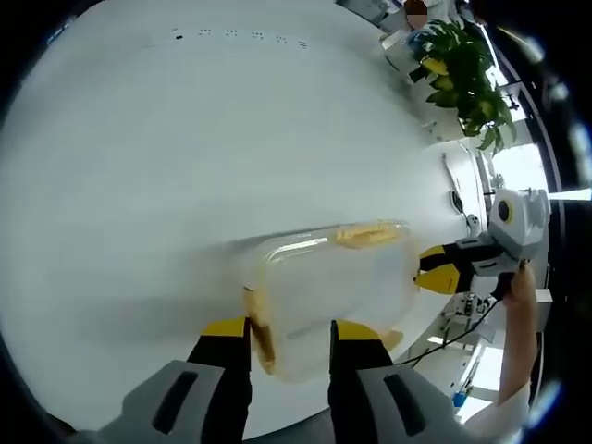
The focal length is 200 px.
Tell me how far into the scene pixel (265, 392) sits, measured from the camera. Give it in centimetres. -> Estimated at 17 cm.
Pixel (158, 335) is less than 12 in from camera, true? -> Yes
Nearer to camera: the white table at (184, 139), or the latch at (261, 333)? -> The latch sits closer.
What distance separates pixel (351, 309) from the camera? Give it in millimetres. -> Approximately 226 mm.
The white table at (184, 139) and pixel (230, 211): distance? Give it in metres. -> It's about 0.09 m.
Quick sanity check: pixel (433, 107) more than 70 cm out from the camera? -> No
